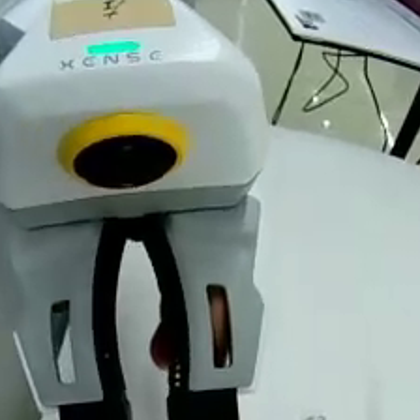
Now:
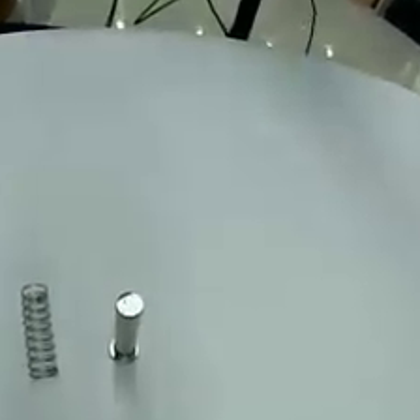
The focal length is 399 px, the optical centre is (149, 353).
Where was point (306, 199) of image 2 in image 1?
out of view
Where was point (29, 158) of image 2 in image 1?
[290, 279]
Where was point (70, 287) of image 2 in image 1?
[336, 417]
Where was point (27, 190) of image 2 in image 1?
[294, 314]
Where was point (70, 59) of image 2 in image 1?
[299, 168]
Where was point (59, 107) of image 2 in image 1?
[304, 226]
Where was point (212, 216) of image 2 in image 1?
out of view
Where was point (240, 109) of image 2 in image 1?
out of view
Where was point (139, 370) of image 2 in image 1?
out of view
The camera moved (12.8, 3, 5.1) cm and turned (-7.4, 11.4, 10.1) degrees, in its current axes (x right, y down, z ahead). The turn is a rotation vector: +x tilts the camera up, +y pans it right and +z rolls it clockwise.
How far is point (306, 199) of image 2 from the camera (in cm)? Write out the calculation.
In image 1: out of view, so can't triangulate
Depth by eye ≈ 27.8 cm
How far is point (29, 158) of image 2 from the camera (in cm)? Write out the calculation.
In image 1: (290, 279)
Lens distortion: too large to triangulate
Depth by eye ≈ 26.3 cm
